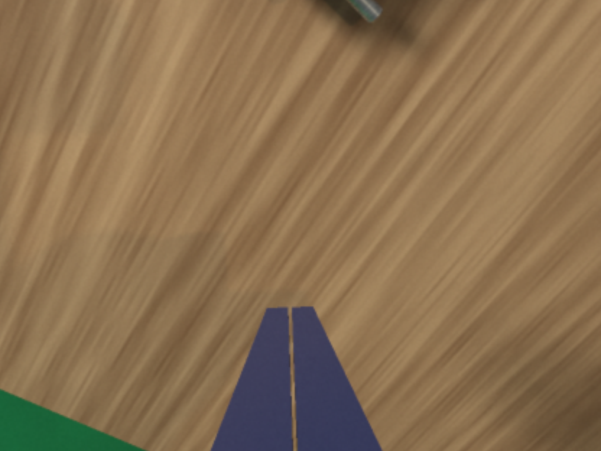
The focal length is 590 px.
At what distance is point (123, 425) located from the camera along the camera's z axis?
0.680 feet

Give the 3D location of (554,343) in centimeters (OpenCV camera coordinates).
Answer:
(7.8, 3.6, 18.8)

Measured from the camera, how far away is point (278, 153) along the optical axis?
6.15 inches

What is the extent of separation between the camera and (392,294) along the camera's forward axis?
179 mm

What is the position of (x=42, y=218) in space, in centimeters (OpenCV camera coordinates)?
(-7.5, -0.2, 16.6)

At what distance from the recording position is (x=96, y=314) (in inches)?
7.22

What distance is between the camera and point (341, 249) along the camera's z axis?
17.1 centimetres

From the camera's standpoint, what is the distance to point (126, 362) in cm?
19.3

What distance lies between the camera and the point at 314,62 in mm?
144

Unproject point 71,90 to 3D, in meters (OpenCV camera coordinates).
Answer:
(-0.059, -0.035, 0.147)

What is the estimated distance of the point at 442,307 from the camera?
18.1 cm

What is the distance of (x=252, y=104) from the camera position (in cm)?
14.9
